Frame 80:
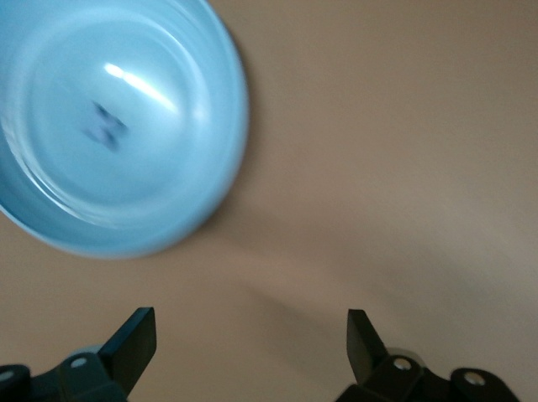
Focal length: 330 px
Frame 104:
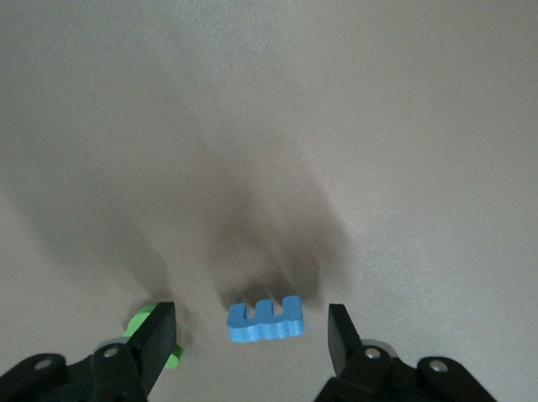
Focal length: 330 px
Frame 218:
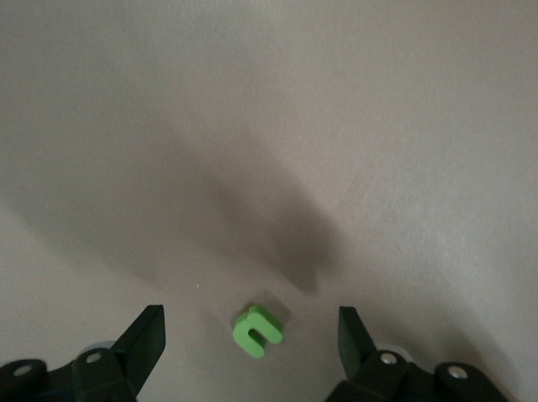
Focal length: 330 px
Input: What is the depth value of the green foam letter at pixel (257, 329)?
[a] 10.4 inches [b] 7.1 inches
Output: [b]
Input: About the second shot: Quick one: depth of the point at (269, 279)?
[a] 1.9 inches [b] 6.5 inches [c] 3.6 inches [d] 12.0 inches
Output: [b]
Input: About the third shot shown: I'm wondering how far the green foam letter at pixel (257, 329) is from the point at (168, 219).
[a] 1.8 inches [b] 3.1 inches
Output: [b]
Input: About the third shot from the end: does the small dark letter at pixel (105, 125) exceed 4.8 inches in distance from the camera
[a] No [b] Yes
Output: [b]
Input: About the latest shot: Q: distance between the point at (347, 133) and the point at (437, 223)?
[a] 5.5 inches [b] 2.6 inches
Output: [b]
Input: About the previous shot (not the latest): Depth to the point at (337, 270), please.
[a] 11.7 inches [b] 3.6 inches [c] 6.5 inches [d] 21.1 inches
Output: [c]
